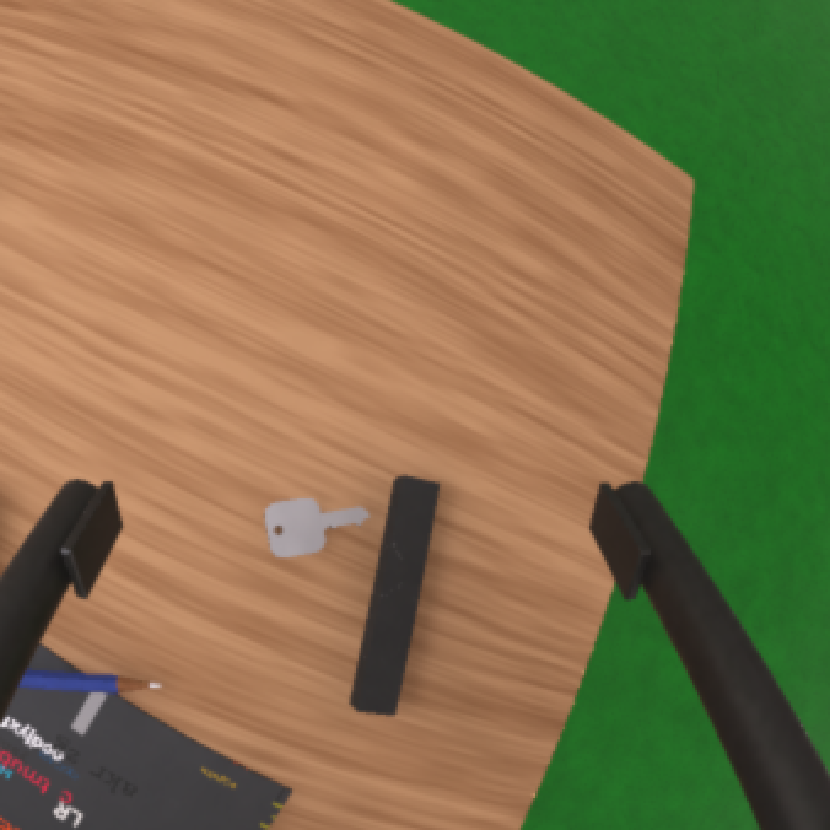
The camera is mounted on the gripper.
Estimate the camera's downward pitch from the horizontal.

~68°.

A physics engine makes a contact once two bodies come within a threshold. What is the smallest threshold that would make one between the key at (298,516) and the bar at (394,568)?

~0.8 cm.

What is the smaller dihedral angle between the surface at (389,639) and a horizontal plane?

~0°.

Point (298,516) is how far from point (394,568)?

~4.6 cm.

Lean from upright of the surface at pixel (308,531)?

~90°.

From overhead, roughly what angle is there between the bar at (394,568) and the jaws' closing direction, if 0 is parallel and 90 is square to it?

~78°.

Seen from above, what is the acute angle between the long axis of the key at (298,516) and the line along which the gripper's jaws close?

~11°.

